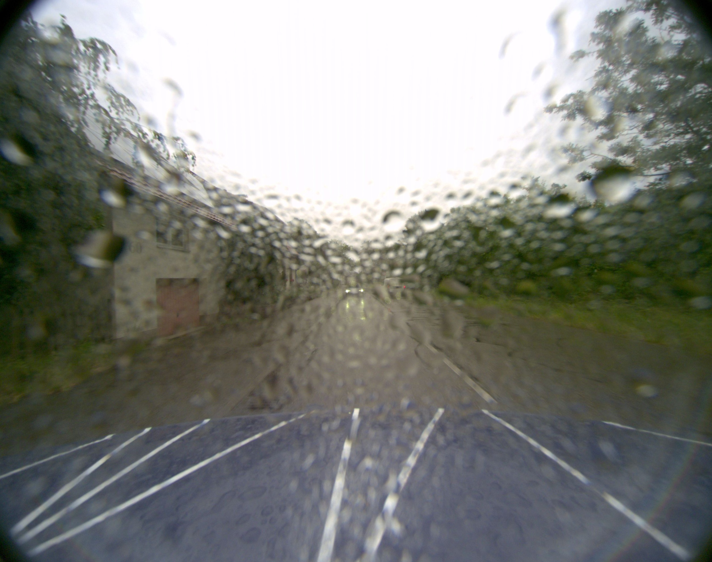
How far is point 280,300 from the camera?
1278 centimetres

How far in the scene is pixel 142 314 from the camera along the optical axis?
6.89 metres

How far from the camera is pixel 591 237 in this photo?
1078cm

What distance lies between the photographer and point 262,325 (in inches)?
385

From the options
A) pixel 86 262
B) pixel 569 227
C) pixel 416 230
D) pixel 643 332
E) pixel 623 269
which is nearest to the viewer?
pixel 86 262

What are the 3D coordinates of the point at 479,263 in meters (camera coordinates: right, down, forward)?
(8.43, -1.39, 17.27)

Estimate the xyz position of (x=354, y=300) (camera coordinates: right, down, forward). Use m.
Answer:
(-0.26, 1.40, 20.85)

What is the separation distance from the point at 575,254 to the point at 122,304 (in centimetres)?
1621

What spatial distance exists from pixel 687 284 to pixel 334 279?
40.0m

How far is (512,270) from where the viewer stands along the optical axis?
44.1 ft

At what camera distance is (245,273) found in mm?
10448

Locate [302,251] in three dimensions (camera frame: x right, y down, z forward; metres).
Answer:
(-10.76, -6.33, 48.92)

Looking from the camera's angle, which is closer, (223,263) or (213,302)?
(213,302)

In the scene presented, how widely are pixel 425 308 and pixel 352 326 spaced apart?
6182 millimetres

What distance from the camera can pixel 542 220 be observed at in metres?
12.5

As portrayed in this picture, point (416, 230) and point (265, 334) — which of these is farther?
point (416, 230)

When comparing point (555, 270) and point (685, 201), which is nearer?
point (685, 201)

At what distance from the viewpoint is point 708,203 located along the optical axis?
6.99m

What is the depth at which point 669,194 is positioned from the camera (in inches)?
301

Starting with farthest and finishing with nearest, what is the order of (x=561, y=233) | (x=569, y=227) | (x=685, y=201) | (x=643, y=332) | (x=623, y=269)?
(x=561, y=233) → (x=569, y=227) → (x=623, y=269) → (x=685, y=201) → (x=643, y=332)

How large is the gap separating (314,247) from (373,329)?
149 feet

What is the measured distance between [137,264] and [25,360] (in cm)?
298

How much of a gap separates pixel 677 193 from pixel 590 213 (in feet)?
16.8
